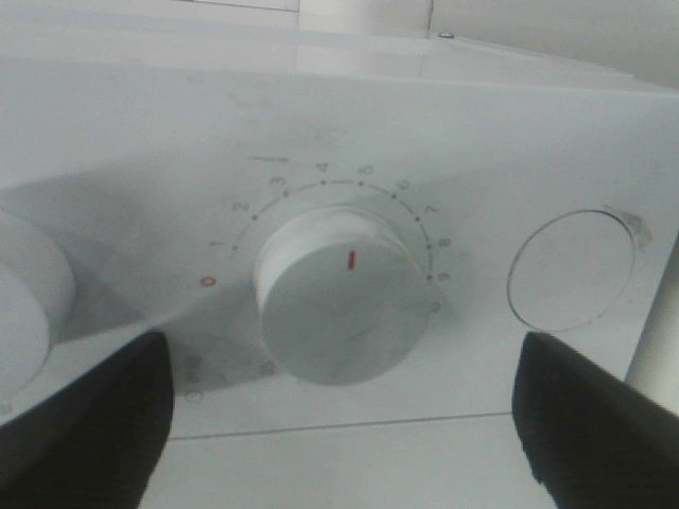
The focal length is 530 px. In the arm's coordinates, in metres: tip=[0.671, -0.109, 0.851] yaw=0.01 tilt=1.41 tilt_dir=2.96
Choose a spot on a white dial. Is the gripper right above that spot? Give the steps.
White dial: at (337, 308)
Going straight down, the gripper lands at: (340, 371)
Gap right in the picture ≈ 0.009 m
Gap up in the picture ≈ 0.018 m
Picture right, in the arm's axes = (cos(yaw), sin(yaw)) = (cos(0.01), sin(0.01)) = (1.000, 0.010)
Picture up, in the arm's axes = (-sin(yaw), cos(yaw)) = (-0.010, 1.000)
Move = gap right × picture right + gap up × picture up = 0.009 × (1.000, 0.010) + 0.018 × (-0.010, 1.000) = (0.009, 0.018) m
Target = tip + move = (0.671, -0.109) + (0.009, 0.018) = (0.680, -0.091) m
Length of the move = √(0.009² + 0.018²) = 0.02012 m
Lined up (within 0.02 m)? 0.02012 ≥ 0.02, so no
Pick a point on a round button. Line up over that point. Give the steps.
Round button: at (573, 270)
Going straight down, the gripper lands at: (340, 371)
Gap right in the picture ≈ -0.009 m (measured in the arm's xy plane; from this camera angle, the point appears right of the landing spot)
Gap up in the picture ≈ 0.019 m
Picture right, in the arm's axes = (cos(yaw), sin(yaw)) = (cos(0.01), sin(0.01)) = (1.000, 0.010)
Picture up, in the arm's axes = (-sin(yaw), cos(yaw)) = (-0.010, 1.000)
Move = gap right × picture right + gap up × picture up = -0.009 × (1.000, 0.010) + 0.019 × (-0.010, 1.000) = (-0.009, 0.019) m
Target = tip + move = (0.671, -0.109) + (-0.009, 0.019) = (0.662, -0.090) m
Length of the move = √((-0.009)² + 0.019²) = 0.021 m
Lined up already (within 0.02 m)? 0.021 ≥ 0.02, so no
